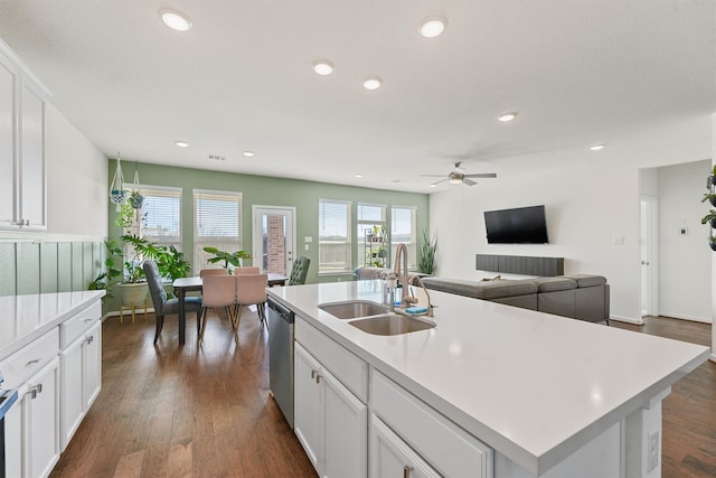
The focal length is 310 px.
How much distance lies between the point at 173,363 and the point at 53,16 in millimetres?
2850

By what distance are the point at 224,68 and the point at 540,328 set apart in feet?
8.66

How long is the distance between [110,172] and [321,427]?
213 inches

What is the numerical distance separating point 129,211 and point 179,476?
14.1ft

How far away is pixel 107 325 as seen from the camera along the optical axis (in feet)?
14.8

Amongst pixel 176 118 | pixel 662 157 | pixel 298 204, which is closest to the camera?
pixel 176 118

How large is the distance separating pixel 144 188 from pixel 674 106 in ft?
22.7

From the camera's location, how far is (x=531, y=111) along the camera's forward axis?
10.2 ft

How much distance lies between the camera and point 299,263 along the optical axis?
4910mm

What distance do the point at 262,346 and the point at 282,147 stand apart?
258cm

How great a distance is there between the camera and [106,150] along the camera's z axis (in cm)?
449

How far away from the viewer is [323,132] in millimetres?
3713

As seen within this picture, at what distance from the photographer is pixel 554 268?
18.0 ft

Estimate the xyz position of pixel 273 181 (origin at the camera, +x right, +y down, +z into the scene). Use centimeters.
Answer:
(-168, -114, 626)

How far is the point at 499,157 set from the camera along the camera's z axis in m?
4.79

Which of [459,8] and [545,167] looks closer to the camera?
[459,8]

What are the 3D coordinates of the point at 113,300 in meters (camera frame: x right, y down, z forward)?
(-3.82, 0.96, 4.91)

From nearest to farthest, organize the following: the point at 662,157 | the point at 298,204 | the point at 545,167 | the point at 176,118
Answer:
1. the point at 176,118
2. the point at 662,157
3. the point at 545,167
4. the point at 298,204

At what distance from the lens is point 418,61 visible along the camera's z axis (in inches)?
88.4

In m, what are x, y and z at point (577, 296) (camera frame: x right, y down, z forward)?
(2.71, 0.70, 3.88)

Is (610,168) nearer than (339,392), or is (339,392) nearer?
(339,392)

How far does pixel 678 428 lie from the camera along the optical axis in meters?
2.07

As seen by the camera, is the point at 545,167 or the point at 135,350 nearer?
the point at 135,350
